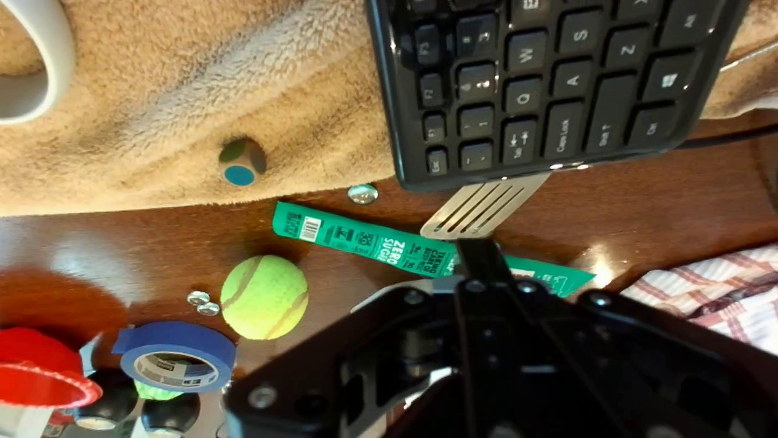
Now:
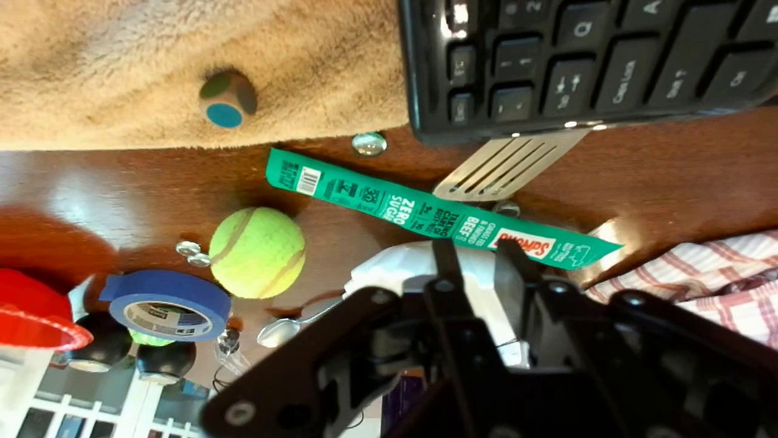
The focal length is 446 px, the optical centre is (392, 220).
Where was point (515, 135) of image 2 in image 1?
[484, 180]
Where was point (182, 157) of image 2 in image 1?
[198, 213]
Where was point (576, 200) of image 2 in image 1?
[549, 235]
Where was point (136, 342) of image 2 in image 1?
[142, 397]
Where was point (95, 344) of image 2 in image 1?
[103, 400]
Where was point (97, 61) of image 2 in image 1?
[136, 136]
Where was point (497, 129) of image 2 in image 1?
[468, 177]
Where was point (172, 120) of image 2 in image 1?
[193, 181]
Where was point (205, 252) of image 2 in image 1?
[215, 299]
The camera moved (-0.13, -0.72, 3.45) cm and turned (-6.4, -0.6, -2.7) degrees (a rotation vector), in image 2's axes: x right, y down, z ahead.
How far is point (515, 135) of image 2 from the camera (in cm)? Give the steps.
In image 1: (484, 180)
Lens distortion: small
Corrected for the turn = (484, 180) rotated by (6.4, 0.6, 2.7) degrees = (493, 134)
Disparity in x = 493 − 515 = -22 px
Pixels from centre = 493 − 392 = 101 px
Depth = (focal length × move right − pixels from centre × move ahead) / disparity = (446 × (-0.13) − 101 × 3.45) / (-22) = (-57.98 − 348.45) / (-22) = -406.43 / (-22) = 18.5 cm
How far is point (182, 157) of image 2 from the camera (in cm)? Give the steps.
In image 1: (198, 213)
Lens distortion: small
Corrected for the turn = (198, 213) rotated by (6.4, 0.6, 2.7) degrees = (204, 154)
Disparity in x = 204 − 182 = 22 px
Pixels from centre = 204 − 392 = -188 px
Depth = (focal length × move right − pixels from centre × move ahead) / disparity = (446 × (-0.13) − (-188) × 3.45) / 22 = (-57.98 − (-648.6)) / 22 = 590.62 / 22 = 26.8 cm
